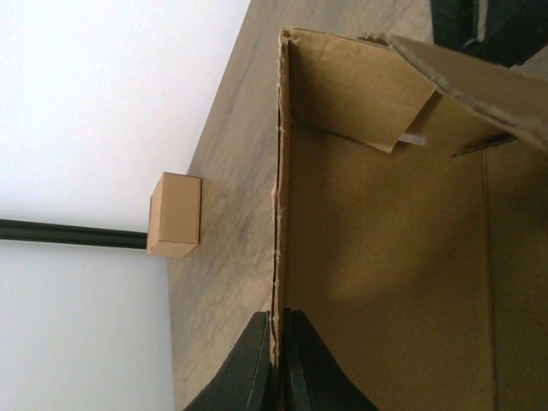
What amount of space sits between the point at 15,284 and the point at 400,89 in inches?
29.43

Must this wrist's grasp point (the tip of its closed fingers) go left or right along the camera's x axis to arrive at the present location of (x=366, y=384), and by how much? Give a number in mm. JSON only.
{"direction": "right", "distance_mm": 30}

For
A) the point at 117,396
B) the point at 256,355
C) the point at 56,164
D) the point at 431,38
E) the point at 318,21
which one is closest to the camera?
the point at 256,355

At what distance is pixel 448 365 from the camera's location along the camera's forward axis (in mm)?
122

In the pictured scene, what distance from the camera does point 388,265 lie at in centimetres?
12.4

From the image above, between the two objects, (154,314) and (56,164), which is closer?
(56,164)

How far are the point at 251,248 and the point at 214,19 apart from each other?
0.362 meters

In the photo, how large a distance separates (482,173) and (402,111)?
5.9 centimetres

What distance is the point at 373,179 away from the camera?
0.128 meters

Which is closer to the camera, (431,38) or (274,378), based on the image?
(274,378)

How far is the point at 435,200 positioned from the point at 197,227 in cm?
43.3

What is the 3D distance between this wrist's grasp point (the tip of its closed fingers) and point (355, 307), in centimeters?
3.6

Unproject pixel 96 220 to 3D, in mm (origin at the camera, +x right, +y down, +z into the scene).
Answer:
(-393, 26, 724)

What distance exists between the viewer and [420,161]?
5.22 inches

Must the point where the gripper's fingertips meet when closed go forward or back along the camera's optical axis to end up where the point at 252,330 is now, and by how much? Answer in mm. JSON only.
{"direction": "back", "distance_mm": 18}

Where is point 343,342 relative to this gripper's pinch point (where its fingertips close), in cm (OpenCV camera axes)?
(2.2, 1.2, 2.0)

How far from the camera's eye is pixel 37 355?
546 mm

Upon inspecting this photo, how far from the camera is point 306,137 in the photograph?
12.2 cm

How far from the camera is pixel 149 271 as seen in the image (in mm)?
748

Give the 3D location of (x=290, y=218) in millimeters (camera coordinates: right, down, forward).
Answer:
(5, 4, 117)

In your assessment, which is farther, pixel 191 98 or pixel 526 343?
pixel 191 98

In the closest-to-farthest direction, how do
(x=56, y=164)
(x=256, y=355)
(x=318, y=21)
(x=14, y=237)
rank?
(x=256, y=355) → (x=318, y=21) → (x=56, y=164) → (x=14, y=237)

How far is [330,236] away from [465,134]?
65 mm

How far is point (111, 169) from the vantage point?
639 mm

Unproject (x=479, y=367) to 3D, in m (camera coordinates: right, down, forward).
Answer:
(0.076, 0.060, 0.125)

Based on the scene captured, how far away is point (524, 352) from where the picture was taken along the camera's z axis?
122mm
